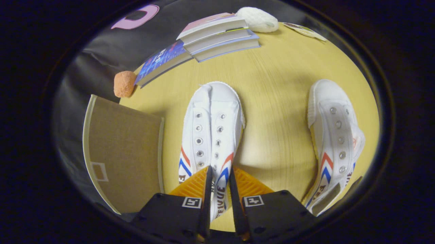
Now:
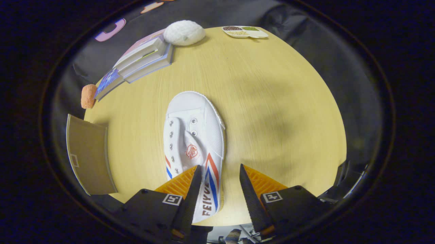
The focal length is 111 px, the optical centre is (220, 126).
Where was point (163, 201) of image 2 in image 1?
on the gripper
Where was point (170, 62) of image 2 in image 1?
[259, 44]
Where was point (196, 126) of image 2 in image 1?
moved
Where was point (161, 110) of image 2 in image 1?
[281, 96]
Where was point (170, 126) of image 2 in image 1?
moved
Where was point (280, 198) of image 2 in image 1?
on the gripper
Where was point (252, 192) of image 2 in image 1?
on the gripper
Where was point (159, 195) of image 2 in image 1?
on the gripper
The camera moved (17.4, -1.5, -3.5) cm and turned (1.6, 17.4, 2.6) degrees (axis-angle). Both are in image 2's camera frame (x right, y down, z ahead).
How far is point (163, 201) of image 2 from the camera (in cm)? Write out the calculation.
Same point in image 1: it moves with the camera, so can't triangulate
Depth by eye: about 5.7 cm
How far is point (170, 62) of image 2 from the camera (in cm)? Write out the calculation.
Same point in image 1: (259, 44)
Lens distortion: too large to triangulate
Depth by eye: about 24.8 cm
